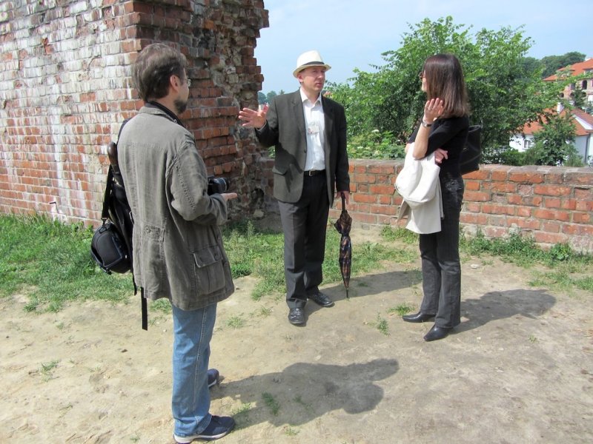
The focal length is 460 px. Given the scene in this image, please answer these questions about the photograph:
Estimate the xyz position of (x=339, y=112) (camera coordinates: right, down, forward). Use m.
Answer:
(0.35, -0.89, 3.75)

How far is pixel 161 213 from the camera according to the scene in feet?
6.66

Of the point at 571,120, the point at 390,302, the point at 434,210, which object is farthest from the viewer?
the point at 571,120

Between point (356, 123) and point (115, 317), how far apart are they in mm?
10695

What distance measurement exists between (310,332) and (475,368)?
117 centimetres

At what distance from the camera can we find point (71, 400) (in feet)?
9.16

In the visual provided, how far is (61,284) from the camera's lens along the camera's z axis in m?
4.48

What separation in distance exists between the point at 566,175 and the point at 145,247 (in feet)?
13.5

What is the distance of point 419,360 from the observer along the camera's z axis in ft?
9.94

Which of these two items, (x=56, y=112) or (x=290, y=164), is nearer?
(x=290, y=164)

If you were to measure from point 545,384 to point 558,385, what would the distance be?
0.07 meters

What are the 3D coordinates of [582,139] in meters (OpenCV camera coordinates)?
(33.40, -9.66, 54.03)

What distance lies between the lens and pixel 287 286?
3766 mm

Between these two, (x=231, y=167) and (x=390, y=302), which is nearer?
(x=390, y=302)

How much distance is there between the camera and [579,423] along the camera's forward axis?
2377 millimetres

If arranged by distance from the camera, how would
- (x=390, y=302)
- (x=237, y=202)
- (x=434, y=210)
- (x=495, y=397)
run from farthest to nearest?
(x=237, y=202)
(x=390, y=302)
(x=434, y=210)
(x=495, y=397)

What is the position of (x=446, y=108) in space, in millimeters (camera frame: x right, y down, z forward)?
(939, -712, 2893)

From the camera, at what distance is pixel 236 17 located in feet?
19.3

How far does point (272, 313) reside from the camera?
149 inches

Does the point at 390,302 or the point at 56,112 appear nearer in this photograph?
the point at 390,302

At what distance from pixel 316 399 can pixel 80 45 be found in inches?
181

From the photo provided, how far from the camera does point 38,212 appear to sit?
6.38 m

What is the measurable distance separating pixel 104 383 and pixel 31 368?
0.64m
